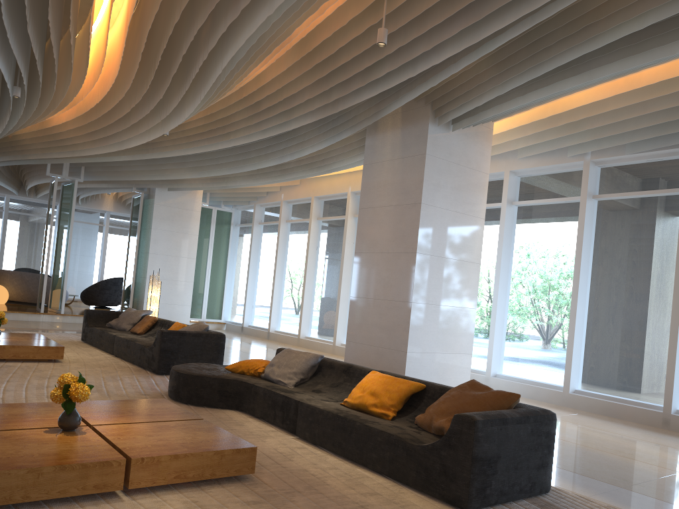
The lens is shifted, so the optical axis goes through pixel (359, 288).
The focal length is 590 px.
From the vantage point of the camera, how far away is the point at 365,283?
8085 millimetres

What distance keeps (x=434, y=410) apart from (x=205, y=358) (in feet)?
14.4

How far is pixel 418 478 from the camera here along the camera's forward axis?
12.5 feet

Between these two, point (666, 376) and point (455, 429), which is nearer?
point (455, 429)

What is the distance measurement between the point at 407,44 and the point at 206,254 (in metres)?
11.6

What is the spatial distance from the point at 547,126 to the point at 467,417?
19.2ft

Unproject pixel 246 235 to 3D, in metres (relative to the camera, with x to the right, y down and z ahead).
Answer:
(-3.17, -1.48, 16.49)

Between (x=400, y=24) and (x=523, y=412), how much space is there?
12.0 feet

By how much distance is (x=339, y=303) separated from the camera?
12543 mm

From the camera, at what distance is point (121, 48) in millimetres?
7613

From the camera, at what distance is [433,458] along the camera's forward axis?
146 inches

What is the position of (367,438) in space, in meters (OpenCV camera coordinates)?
(0.06, 1.08, 4.22)

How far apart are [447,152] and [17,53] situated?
206 inches

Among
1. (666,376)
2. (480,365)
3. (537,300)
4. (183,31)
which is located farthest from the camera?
(480,365)

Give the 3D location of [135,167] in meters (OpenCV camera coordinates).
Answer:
(-5.12, -2.76, 13.42)

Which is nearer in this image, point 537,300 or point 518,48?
point 518,48

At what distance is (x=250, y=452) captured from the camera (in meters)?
3.71

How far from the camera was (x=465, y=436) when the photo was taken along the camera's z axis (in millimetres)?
3534

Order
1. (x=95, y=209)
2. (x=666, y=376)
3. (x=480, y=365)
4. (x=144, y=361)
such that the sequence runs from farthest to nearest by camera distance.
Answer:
(x=95, y=209) > (x=480, y=365) > (x=144, y=361) > (x=666, y=376)

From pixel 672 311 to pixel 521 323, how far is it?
93.6 inches

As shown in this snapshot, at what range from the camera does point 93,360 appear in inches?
322

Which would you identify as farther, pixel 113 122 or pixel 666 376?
pixel 113 122

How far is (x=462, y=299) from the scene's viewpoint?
7934mm
